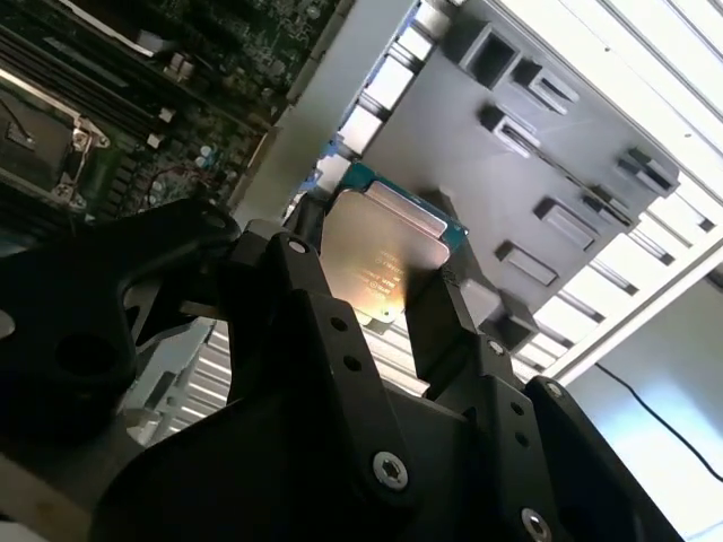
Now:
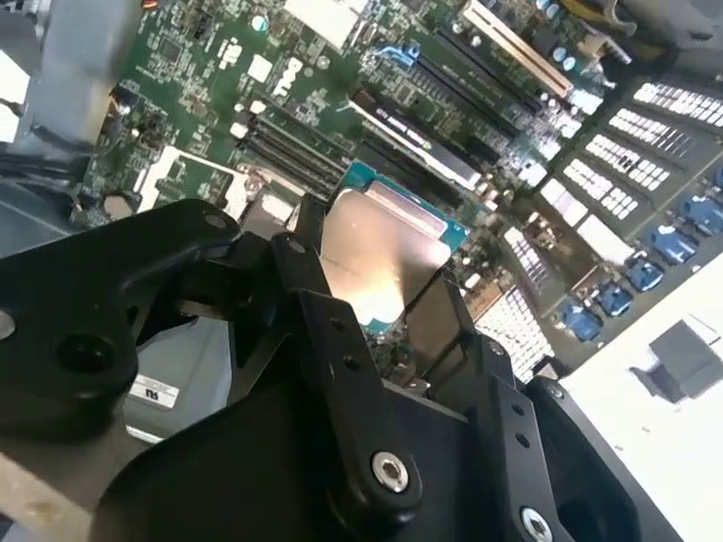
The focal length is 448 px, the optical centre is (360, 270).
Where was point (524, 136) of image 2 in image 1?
[267, 18]
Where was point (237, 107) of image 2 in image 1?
out of view
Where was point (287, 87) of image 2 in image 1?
out of view
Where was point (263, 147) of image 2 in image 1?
out of view
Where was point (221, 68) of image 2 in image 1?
out of view
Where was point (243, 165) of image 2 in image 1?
out of view
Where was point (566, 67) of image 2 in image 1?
out of view
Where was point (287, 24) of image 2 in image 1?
out of view
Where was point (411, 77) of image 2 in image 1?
out of view
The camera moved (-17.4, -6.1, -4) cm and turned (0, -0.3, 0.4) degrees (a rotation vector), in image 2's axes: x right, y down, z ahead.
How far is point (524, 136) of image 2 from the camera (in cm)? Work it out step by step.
Same point in image 1: (267, 18)
Lens distortion: small
Without the rotation = (267, 18) rotated by (0, 0.3, -0.4) degrees = (268, 19)
Disparity in x = 268 - 524 = -256 px
Pixels from centre = 268 - 360 = -92 px
Depth = (focal length · move right - pixels from centre · move ahead) / disparity = (448 · (-17.4) - (-92) · (-4)) / (-256) = (-7795.2 - 368) / (-256) = -8163.2 / (-256) = 31.9 cm
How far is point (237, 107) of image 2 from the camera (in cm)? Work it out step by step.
Same point in image 1: out of view, so can't triangulate
Estimated depth ≈ 29.7 cm
